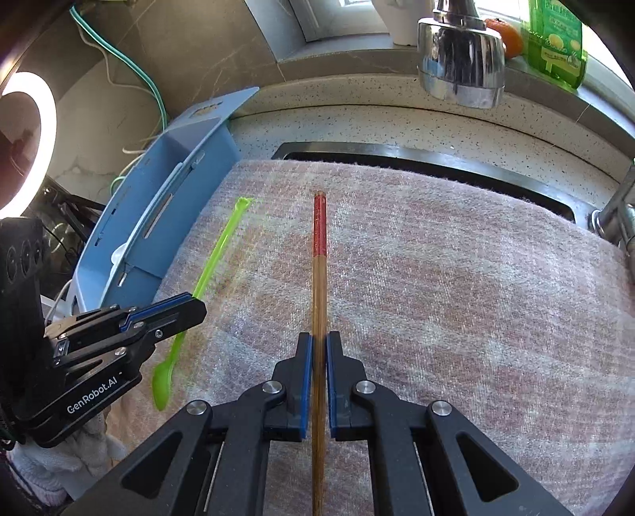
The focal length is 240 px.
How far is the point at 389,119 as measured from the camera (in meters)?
0.25

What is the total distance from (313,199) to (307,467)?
0.19 meters

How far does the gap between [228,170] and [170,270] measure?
0.13 metres

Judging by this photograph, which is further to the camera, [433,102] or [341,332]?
[433,102]

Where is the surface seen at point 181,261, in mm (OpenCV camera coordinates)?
(-130, -14, 204)

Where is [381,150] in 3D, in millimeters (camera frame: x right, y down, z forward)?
(65, -131, 227)

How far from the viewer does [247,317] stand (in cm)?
16.3

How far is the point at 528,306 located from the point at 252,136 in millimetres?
391

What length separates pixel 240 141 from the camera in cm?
32.8

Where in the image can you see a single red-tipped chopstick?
[320, 254]

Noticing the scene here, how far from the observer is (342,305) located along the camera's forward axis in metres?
0.15

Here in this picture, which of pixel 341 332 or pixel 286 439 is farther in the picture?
pixel 341 332

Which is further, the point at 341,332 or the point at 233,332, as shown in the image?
the point at 233,332

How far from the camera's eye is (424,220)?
151 millimetres

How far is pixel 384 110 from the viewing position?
0.26m

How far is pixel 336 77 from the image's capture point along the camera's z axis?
249mm

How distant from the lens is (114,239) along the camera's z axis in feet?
0.89

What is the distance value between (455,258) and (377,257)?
0.164 ft
